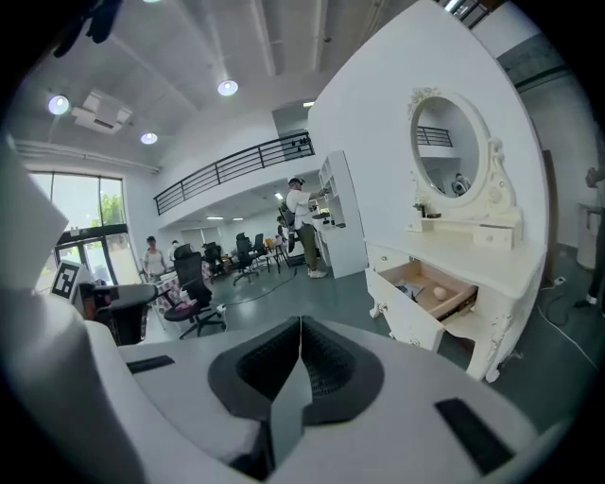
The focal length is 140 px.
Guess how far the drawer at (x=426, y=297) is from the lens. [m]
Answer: 0.418 meters
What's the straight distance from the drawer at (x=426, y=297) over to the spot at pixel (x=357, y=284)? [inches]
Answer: 58.8 inches
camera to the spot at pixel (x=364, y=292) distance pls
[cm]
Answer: 159.3 centimeters
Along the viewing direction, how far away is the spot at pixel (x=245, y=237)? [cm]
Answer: 343.0 centimeters
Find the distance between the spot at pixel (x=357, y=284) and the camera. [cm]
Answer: 184.4 centimeters
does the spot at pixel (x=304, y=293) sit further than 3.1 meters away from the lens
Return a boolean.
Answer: false
